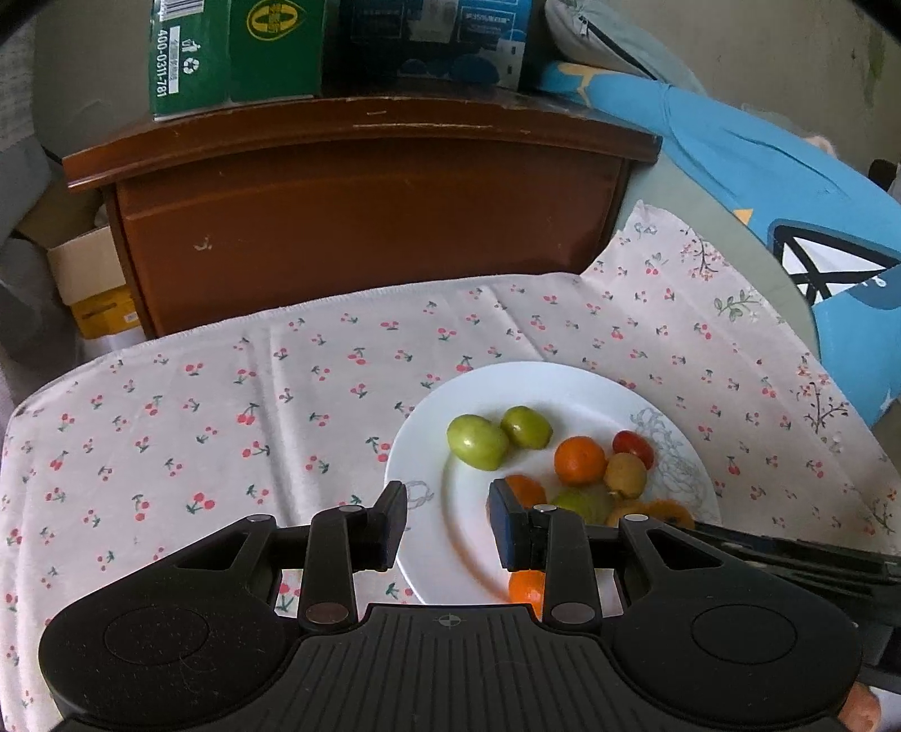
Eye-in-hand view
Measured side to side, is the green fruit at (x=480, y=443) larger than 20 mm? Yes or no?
Yes.
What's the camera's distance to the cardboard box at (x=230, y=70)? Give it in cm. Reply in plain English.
From the lens, the cardboard box at (x=230, y=70) is about 17.1 cm away.
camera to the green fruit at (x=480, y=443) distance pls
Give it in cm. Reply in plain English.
The range from the camera to the green fruit at (x=480, y=443) is 22.3 cm.
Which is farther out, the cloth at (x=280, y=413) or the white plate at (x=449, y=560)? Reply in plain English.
Between the cloth at (x=280, y=413) and the white plate at (x=449, y=560), the greater distance from the camera belongs to the cloth.
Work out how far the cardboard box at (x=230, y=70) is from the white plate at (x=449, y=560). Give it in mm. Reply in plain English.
The segment joining the cardboard box at (x=230, y=70) and the white plate at (x=449, y=560) has a length of 304 mm.
